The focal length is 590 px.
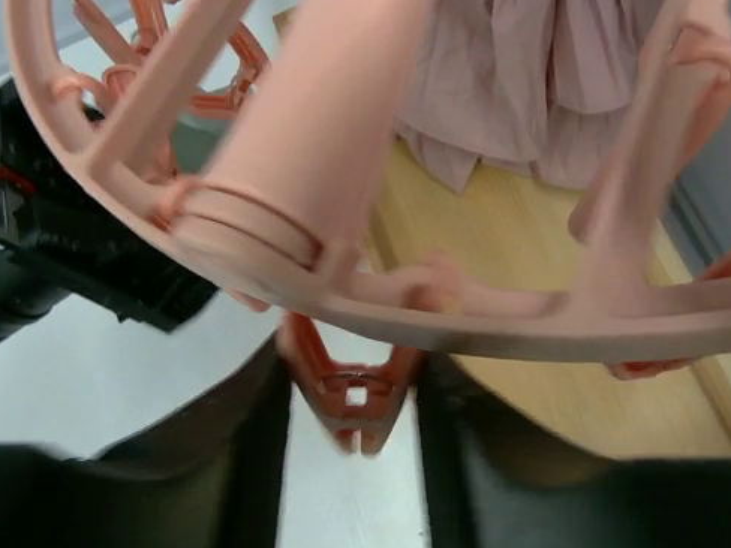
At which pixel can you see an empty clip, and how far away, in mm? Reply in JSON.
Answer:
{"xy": [355, 394], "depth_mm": 131}

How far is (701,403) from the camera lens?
46.5cm

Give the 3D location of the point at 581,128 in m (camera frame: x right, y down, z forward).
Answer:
(0.179, -0.121, 0.479)

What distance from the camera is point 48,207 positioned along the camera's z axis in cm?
24.1

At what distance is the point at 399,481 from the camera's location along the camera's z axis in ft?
1.637

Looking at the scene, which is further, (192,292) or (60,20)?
(60,20)

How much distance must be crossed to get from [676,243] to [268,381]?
0.505 m

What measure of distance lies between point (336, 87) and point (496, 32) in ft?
1.026

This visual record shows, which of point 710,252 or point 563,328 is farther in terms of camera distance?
point 710,252

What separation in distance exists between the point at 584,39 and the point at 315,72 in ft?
1.100

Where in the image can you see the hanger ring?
[340, 117]

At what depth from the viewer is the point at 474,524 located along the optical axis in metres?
0.074

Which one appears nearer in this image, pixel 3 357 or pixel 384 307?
pixel 384 307

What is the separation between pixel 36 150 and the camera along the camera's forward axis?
0.820 feet

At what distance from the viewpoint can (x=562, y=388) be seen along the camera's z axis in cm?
49.0

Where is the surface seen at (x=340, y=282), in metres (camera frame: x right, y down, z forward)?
(-0.004, 0.001, 0.104)

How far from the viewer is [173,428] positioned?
85 millimetres

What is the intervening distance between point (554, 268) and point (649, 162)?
43.4 cm

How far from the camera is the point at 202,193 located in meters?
0.099
